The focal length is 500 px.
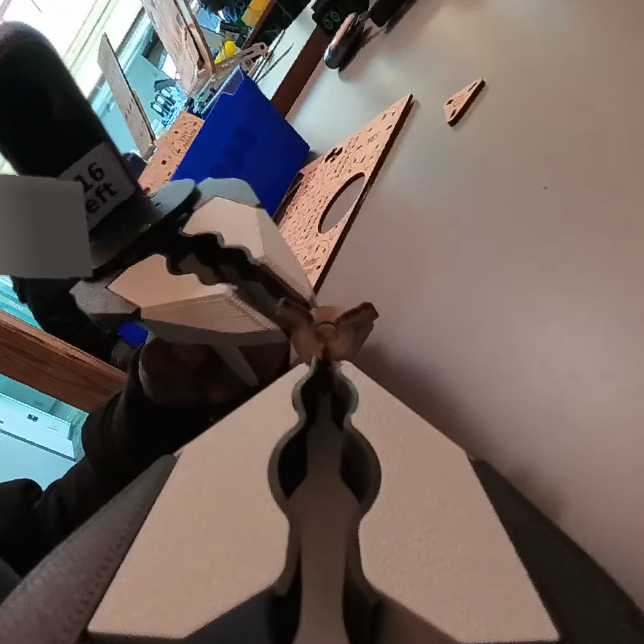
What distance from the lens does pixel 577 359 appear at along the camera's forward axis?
0.152m

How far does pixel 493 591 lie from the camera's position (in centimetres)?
6.4

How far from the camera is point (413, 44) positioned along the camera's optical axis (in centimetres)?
48.1

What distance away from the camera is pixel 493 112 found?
290 mm

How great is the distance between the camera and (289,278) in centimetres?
17.1

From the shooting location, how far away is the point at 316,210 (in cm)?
43.9

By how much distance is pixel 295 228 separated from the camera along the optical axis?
46.0 centimetres

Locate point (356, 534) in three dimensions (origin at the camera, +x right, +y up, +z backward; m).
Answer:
(0.006, -0.034, -0.074)

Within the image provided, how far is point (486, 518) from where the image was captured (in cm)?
7.7

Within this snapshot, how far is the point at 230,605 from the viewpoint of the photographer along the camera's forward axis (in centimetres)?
6.2

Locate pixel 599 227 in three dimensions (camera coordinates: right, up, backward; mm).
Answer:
(96, 30, -178)
